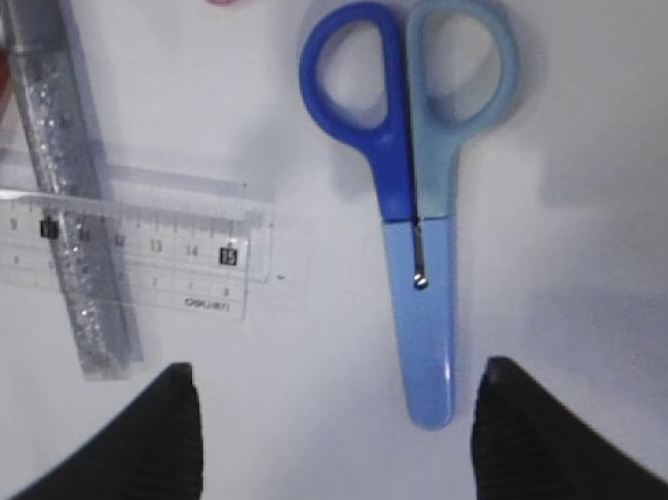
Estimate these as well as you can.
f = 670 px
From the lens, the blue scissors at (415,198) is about 17.8 cm away.
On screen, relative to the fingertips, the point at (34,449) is lower.
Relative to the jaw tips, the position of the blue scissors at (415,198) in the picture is higher.
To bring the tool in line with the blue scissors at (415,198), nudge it right.
